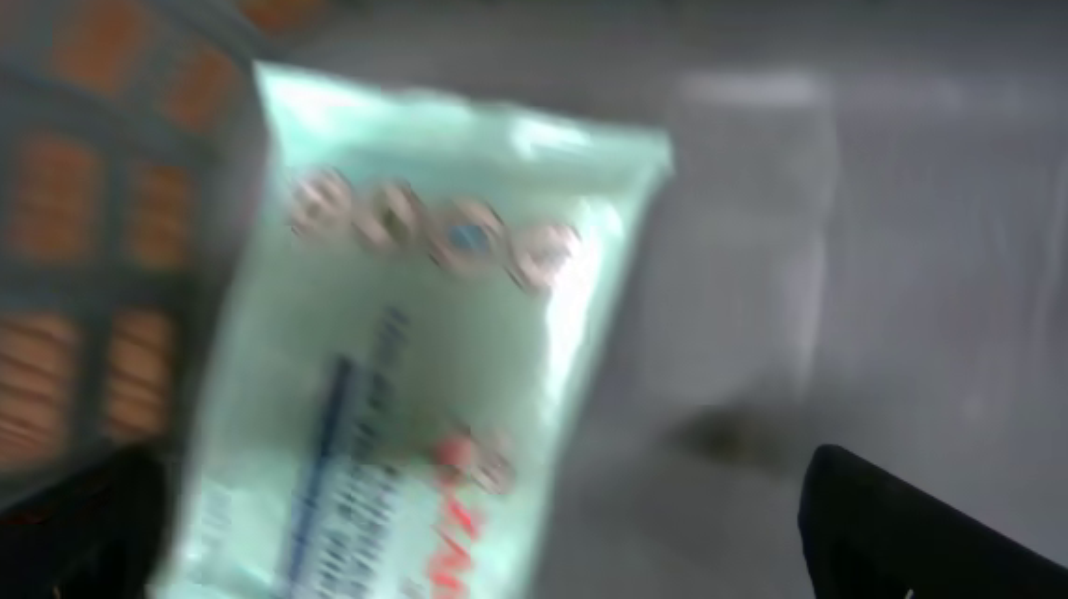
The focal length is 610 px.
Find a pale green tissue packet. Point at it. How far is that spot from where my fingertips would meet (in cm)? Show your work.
Where the fingertips would meet: pixel (468, 480), depth ≈ 9.5 cm
Pale green tissue packet: pixel (430, 278), depth ≈ 11.6 cm
Ahead = object depth - fingertip depth = 11.6 - 9.5 = 2.1 cm
Right of the fingertips ≈ -0.7 cm
Down from the fingertips ≈ -3.1 cm
Distance = sqrt(ahead^2 + right^2 + down^2) = sqrt(2.1^2 + (-0.7)^2 + (-3.1)^2) = 3.8 cm
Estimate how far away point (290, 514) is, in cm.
11.6
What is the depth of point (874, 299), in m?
0.116
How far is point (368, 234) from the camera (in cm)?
11.9
